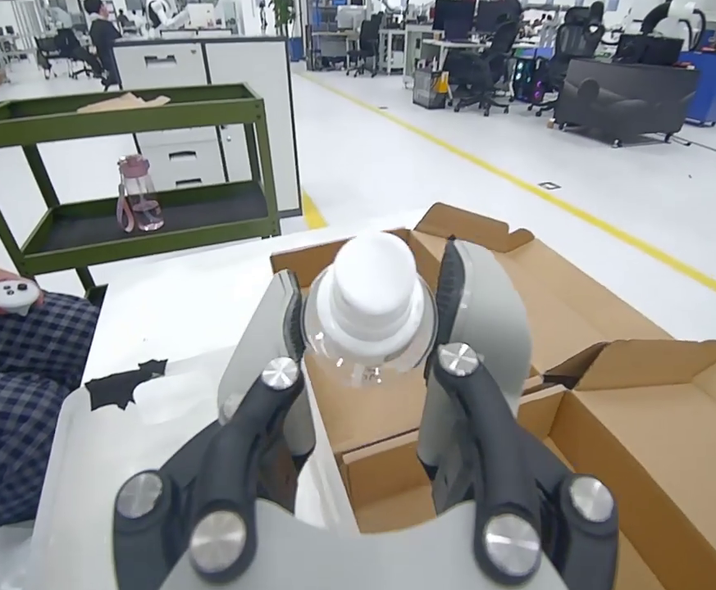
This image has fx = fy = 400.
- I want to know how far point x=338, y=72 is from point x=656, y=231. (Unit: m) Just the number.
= 5.583
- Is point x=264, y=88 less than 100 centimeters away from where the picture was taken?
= no
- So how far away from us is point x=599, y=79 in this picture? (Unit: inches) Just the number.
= 119.9
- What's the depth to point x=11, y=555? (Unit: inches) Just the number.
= 22.4
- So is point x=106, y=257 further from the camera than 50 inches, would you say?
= no
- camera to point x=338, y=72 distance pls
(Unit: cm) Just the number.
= 606.8
